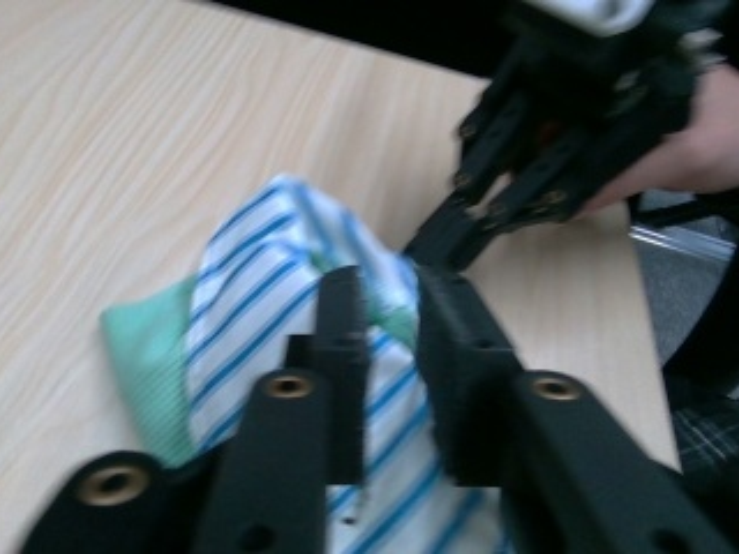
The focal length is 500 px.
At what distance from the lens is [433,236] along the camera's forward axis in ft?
0.71

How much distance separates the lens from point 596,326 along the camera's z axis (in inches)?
10.40

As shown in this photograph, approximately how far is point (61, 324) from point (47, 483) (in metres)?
0.07

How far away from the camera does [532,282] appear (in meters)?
0.27

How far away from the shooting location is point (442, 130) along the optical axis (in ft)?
1.12

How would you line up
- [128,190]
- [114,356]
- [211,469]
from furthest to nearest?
[128,190], [114,356], [211,469]

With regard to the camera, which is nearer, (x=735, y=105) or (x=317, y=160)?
(x=735, y=105)

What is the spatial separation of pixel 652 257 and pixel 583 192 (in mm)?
1301

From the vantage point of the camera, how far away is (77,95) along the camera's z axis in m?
0.29

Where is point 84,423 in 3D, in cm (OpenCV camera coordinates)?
(-10.7, 5.5, 18.2)

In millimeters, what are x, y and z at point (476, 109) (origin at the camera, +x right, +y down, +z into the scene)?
(46, -72, 217)

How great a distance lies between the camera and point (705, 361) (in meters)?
0.46

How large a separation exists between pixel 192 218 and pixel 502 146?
0.15 meters

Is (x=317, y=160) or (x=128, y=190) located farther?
(x=317, y=160)

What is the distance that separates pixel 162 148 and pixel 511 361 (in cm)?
25.8

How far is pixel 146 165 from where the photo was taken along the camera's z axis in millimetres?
268

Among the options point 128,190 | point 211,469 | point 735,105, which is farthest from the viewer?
point 128,190

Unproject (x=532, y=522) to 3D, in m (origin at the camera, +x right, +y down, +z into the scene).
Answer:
(0.021, 0.032, 0.067)

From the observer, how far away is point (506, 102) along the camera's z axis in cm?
21.4

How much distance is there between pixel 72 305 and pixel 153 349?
51 millimetres

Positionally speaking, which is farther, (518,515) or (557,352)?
(557,352)

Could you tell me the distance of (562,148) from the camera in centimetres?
19.9

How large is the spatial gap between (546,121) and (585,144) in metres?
0.03
